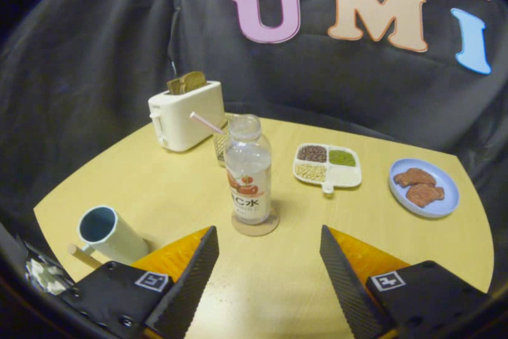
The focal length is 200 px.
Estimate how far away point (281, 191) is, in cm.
41.1
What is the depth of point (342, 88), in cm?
65.2
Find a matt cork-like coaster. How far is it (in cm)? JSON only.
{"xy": [255, 229], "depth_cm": 32.7}
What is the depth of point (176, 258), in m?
0.09
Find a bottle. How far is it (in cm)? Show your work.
Position in the image: (248, 170)
Edge pixels: (225, 169), (271, 169)
Size in pixels = 271 − 225 = 46 px
Real size ≈ 5.8 cm
Distance from the camera = focal length × real size ÷ size in pixels = 200 × 5.8 ÷ 46 = 25.2 cm
